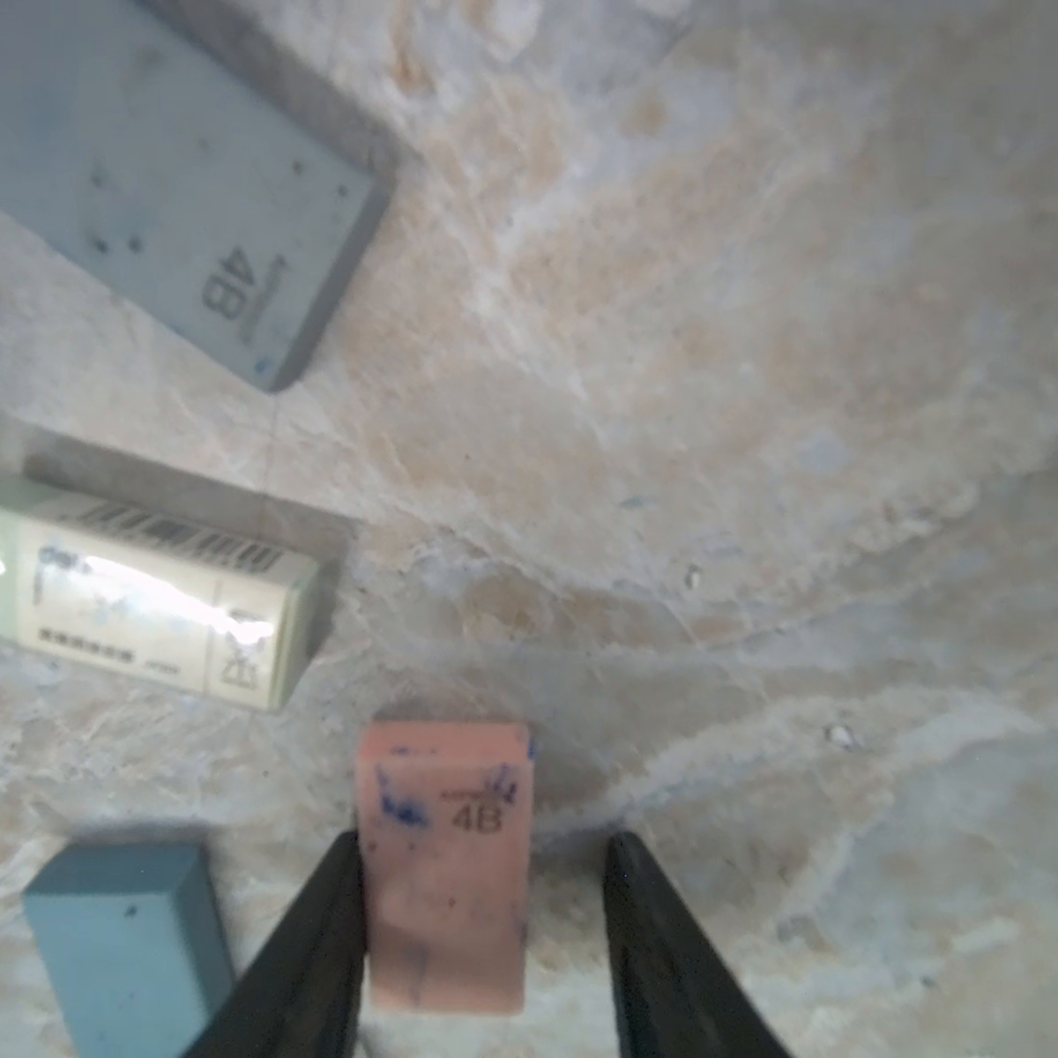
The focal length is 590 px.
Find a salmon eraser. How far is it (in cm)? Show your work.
Location: (438, 777)
Opposite edges: (364, 866), (527, 868)
Size in the image = sqrt((527 - 364)^2 + (868 - 866)^2) = 163 px
Real size: about 2.4 cm
Depth = focal length * real size / size in the image = 590 * 2.4 / 163 = 8.7 cm
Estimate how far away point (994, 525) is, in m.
0.079
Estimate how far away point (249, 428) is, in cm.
7.8
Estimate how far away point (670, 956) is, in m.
0.068
